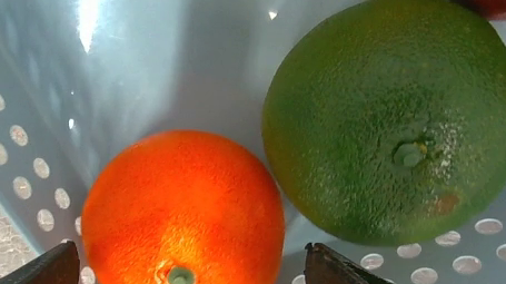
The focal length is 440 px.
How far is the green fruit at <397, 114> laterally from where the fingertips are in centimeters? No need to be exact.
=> Right by 6 cm
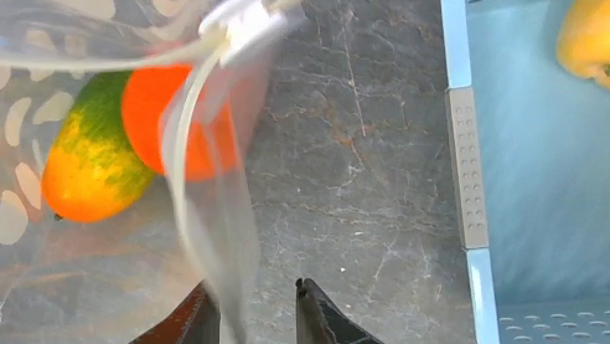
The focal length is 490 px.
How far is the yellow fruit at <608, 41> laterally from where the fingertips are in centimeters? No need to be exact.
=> Right by 18 cm
